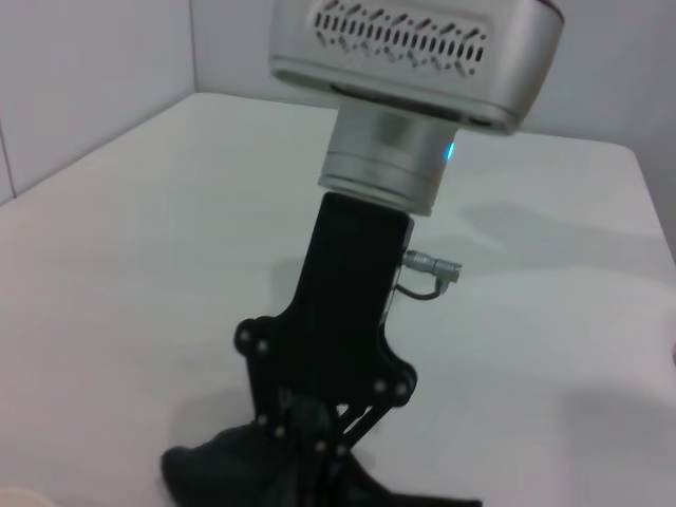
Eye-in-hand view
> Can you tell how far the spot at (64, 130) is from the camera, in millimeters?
Seen from the camera, the spot at (64, 130) lies at a depth of 656 millimeters.
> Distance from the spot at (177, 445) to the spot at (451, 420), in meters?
Taking depth into account, the spot at (451, 420) and the spot at (177, 445) are 0.159 meters apart.
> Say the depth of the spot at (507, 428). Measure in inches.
The camera sees the spot at (507, 428) at a depth of 15.1 inches.
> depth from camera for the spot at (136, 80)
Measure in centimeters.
Relative to the camera, the spot at (136, 80) sits at a depth of 76.5 centimeters.
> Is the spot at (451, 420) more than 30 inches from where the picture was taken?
No
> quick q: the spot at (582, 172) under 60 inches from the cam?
Yes
